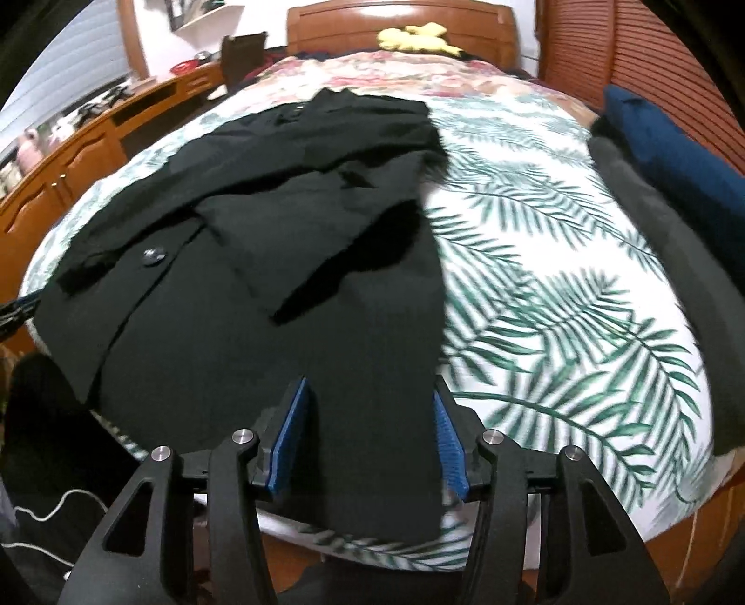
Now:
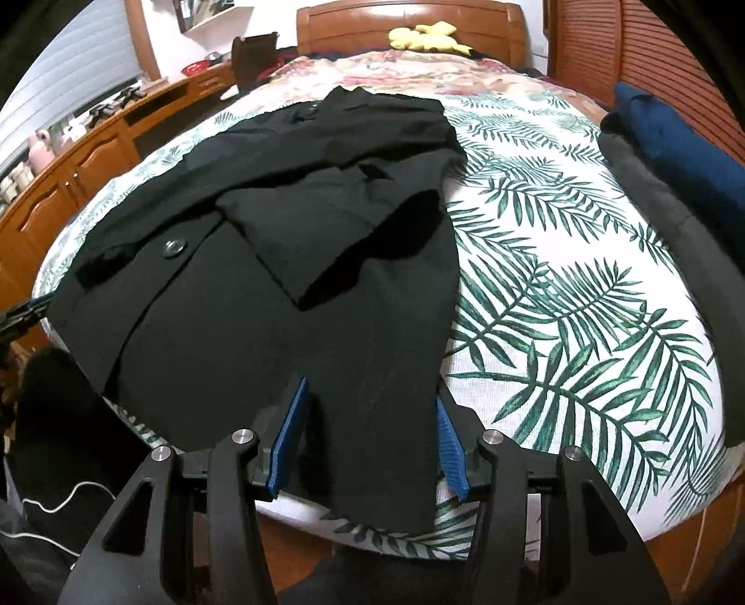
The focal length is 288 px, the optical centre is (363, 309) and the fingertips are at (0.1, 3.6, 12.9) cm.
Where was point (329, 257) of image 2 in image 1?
[306, 270]
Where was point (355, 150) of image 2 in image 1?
[335, 152]
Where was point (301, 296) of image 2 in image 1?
[277, 311]
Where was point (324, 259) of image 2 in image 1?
[301, 273]
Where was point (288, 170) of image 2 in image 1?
[267, 175]
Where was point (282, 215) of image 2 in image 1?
[258, 223]
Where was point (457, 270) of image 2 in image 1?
[438, 282]
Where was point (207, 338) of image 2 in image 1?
[184, 350]
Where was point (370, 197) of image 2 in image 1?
[350, 204]
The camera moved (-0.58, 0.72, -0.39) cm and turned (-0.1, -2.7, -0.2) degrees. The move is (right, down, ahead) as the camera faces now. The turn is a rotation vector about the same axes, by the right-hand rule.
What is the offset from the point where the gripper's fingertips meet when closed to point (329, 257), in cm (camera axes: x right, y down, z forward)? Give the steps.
Same point in image 1: (306, 270)
Lens distortion: small
Corrected for the turn = (306, 270) rotated by (0.1, 2.7, 0.2) degrees = (320, 270)
Parallax in y = 270 - 257 = 13 px
Pixels from centre = 270 - 309 = -39 px
Depth = (focal length * move down - pixels from centre * move ahead) / parallax = (288 * 0.72 - (-39) * (-0.39)) / 13 = (207.36 - 15.21) / 13 = 192.15 / 13 = 14.8 cm
Right of the camera = (x - centre x) * depth / focal length = (329 - 363) * 14.8 / 288 = -1.7 cm
Down from the camera = (y - centre y) * depth / focal length = (257 - 309) * 14.8 / 288 = -2.7 cm
From the fingertips = (right, down, depth) - fingertips = (-1.7, -2.7, 14.8) - (0.1, 3.6, 12.9) = (-1.8, -6.3, 1.9) cm
Between the fingers? no
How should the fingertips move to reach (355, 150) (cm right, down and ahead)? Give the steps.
Same point in image 1: (335, 152)
Lens distortion: too large to triangulate
Depth ≈ 26.1 cm
Right of the camera ≈ -0.9 cm
Down from the camera ≈ -16.2 cm
From the fingertips = (right, down, depth) - fingertips = (-0.9, -16.2, 26.1) - (0.1, 3.6, 12.9) = (-1.0, -19.8, 13.2) cm
Between the fingers? no
